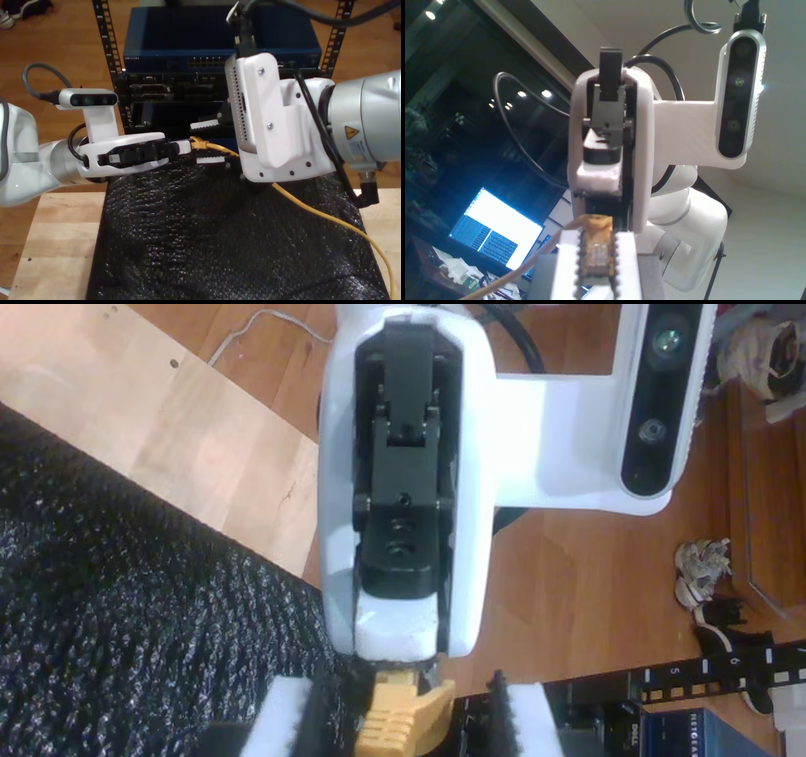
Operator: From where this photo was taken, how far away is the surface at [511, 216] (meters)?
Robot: 2.2 metres
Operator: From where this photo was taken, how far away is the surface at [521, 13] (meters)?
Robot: 2.8 metres
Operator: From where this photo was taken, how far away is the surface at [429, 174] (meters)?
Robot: 3.0 metres
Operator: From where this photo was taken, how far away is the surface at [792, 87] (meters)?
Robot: 2.4 metres
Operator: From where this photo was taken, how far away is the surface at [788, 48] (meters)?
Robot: 2.1 metres
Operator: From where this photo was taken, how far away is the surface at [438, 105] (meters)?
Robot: 3.1 metres
